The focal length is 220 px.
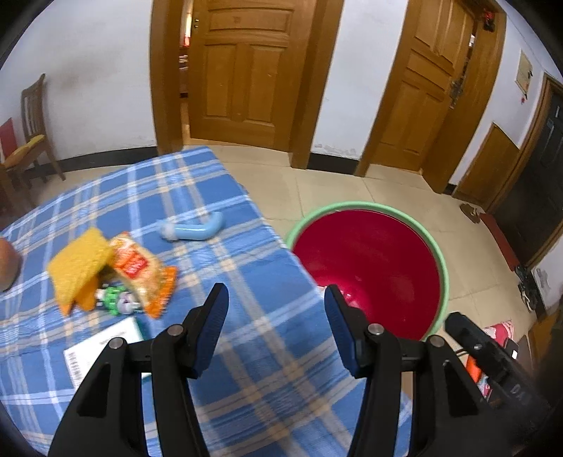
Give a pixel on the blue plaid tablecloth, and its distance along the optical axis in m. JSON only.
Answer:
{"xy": [246, 351], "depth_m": 0.153}

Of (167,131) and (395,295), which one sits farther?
(167,131)

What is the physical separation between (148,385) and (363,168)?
1.563m

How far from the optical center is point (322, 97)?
101.8 cm

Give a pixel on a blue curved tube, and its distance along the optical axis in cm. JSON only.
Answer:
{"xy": [194, 230], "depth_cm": 21.0}

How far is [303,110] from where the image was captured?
1.106 metres

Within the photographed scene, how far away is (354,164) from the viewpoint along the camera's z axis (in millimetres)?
1361

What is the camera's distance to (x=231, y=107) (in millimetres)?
1299

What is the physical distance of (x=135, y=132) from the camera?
3.451 ft

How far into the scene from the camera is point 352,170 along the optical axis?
55.05 inches

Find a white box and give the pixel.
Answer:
[99, 346]

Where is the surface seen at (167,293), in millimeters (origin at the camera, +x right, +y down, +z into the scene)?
(-97, 53, 165)

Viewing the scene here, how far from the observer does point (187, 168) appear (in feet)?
1.008

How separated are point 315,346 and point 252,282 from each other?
0.082 metres

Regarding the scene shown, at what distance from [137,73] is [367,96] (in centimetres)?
133.6

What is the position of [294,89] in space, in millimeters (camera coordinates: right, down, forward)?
(100, -903, 1147)

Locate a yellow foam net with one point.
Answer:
[79,267]

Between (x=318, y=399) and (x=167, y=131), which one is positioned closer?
(x=318, y=399)

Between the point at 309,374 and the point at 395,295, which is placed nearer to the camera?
the point at 309,374

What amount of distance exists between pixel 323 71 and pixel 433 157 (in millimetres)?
1360

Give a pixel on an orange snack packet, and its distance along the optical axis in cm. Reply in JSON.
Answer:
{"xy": [141, 270], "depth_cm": 16.2}

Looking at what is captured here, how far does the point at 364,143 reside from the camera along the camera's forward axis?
125.4cm
